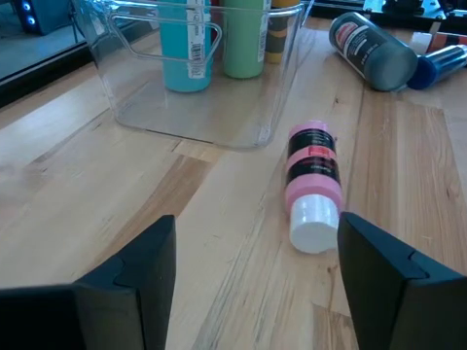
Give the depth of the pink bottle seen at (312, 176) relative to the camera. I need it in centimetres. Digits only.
18.9

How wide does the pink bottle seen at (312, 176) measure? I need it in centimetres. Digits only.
3.1

